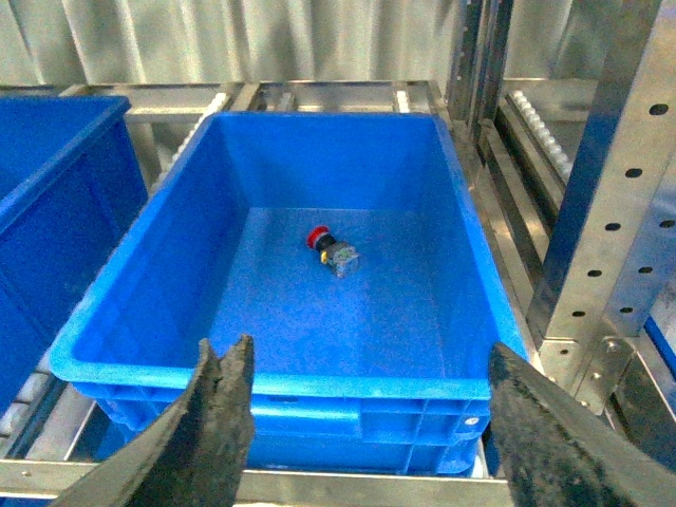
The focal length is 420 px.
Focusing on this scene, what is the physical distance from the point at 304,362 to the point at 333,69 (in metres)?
0.990

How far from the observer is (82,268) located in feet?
1.848

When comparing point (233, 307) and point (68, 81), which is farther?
point (68, 81)

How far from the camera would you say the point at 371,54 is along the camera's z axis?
117.9cm

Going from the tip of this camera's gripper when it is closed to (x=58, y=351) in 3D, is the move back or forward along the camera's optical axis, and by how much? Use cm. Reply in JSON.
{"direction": "forward", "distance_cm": 18.9}

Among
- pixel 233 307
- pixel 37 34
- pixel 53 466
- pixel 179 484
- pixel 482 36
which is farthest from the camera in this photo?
pixel 37 34

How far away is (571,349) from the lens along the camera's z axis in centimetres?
44.1

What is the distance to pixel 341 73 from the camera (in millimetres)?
1217

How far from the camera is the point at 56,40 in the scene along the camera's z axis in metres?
1.241

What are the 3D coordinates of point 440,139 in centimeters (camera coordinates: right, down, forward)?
(13.2, -15.3, 54.2)

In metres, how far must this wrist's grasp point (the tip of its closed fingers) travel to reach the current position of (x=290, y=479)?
0.311

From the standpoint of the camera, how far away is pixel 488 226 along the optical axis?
70.5 cm

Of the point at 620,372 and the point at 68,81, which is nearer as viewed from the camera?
the point at 620,372

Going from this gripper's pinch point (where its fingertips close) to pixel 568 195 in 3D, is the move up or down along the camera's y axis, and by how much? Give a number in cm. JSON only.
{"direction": "up", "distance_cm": 8.0}

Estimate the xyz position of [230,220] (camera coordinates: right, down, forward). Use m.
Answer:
(-0.168, -0.060, 0.658)

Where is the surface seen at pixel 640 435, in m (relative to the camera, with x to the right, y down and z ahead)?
(0.324, 0.190, 0.447)

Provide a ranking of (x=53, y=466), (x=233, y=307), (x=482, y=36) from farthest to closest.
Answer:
(x=482, y=36) → (x=233, y=307) → (x=53, y=466)

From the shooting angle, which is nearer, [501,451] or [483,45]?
[501,451]

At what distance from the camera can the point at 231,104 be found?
1054mm

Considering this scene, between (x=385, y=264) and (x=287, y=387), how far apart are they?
14.09 inches

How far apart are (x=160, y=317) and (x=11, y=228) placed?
18.9 centimetres

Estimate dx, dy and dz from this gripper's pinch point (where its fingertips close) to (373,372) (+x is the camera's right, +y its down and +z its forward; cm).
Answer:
(3.1, 10.4, 36.8)

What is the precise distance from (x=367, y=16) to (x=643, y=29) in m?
0.991

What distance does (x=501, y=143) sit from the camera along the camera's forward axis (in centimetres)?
92.7

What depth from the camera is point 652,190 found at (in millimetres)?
333

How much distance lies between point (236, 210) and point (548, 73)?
3.131 feet

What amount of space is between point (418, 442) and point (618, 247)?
0.800 ft
